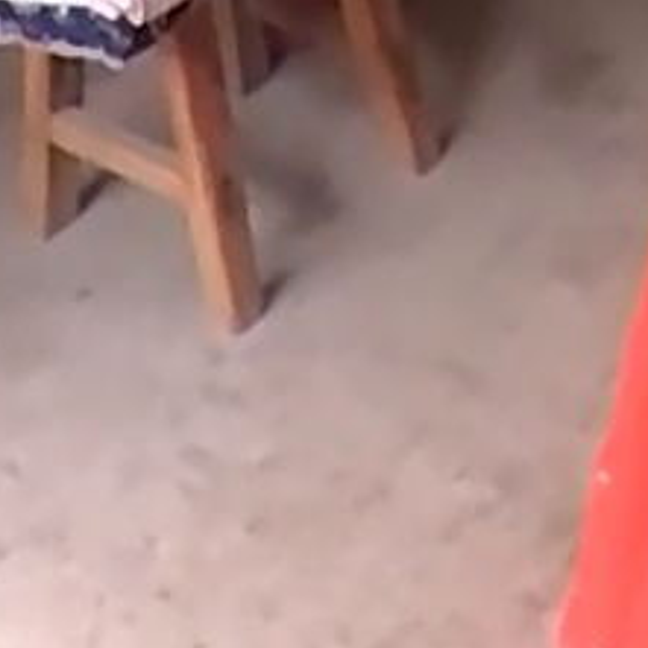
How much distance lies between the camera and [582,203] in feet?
6.03

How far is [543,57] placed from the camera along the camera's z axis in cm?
203.9

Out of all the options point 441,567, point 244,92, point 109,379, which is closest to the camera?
point 441,567

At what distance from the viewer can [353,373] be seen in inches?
61.02

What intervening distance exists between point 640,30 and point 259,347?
1.943 feet

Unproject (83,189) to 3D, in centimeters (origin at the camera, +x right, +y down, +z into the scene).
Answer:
(-23.4, -13.2, 171.0)

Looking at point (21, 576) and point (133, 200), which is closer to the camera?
point (21, 576)

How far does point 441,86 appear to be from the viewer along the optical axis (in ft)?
7.10

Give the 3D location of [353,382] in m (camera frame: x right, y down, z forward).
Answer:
(0.027, 0.053, 1.545)

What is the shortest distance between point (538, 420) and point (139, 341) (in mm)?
398

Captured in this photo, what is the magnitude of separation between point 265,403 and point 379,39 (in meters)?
0.40

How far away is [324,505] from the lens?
1.44m

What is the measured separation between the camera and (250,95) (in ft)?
6.09

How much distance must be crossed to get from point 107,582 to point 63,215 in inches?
19.57

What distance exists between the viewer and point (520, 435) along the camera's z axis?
1474 millimetres

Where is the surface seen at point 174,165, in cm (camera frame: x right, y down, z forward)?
(-13.3, -14.2, 155.9)

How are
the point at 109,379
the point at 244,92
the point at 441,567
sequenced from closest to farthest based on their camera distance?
the point at 441,567 → the point at 109,379 → the point at 244,92

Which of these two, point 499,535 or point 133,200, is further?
point 133,200

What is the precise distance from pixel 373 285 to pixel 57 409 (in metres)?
0.32

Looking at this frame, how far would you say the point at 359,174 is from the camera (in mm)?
1769

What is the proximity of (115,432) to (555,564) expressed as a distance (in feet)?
1.41

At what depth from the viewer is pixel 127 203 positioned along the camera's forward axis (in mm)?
1705
